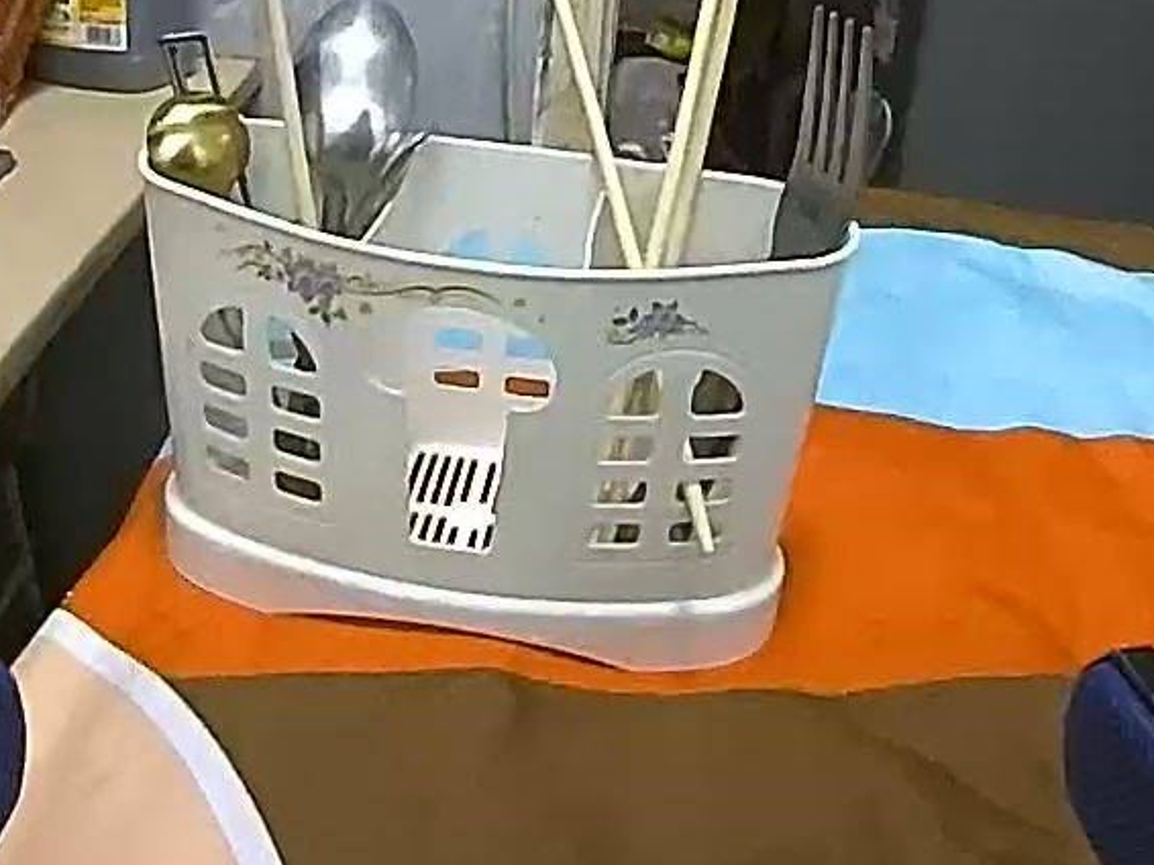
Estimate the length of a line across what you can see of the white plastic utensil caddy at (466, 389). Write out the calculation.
Physical size ~ 17.3 cm
Opposite edges: (163, 346), (799, 438)
Apparent size = sqrt((799 - 163)**2 + (438 - 346)**2) = 643 px
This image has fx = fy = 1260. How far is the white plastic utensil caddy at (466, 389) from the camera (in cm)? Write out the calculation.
Distance from the camera = focal length * physical size / apparent size = 1260 * 17.3 / 643 = 33.9 cm
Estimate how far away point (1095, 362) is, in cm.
51.9
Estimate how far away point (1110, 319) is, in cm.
55.3
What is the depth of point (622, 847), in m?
0.283
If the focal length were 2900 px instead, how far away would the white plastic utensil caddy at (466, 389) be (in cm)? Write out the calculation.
Distance from the camera = focal length * physical size / apparent size = 2900 * 17.3 / 643 = 78.0 cm
